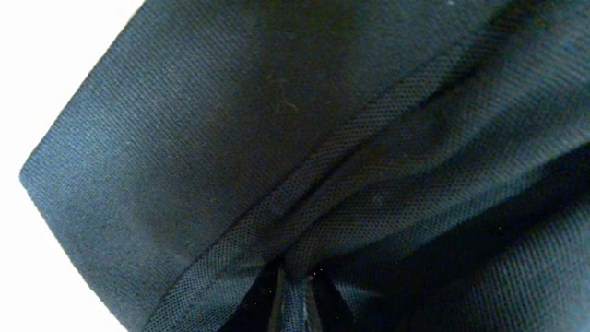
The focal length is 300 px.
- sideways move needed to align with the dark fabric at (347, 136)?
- right 1.4 centimetres
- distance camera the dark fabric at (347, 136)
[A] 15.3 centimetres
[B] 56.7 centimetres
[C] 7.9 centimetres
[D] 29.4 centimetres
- C
